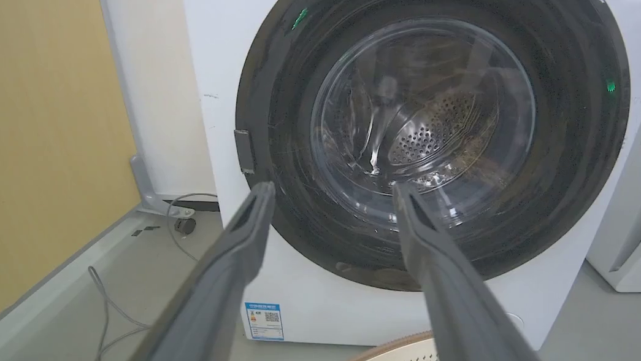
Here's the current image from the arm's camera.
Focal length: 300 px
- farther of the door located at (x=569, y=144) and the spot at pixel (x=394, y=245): The spot at pixel (x=394, y=245)
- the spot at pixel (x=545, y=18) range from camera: 12 inches
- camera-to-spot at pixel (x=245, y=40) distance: 15 inches
